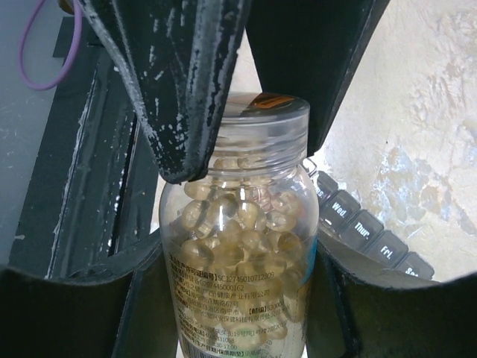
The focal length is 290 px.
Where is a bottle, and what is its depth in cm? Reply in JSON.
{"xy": [239, 227], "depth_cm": 7.8}
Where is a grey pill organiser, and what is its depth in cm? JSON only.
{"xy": [345, 221], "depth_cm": 28.1}
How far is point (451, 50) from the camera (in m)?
0.346
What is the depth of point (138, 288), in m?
0.073
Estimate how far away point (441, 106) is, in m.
0.328
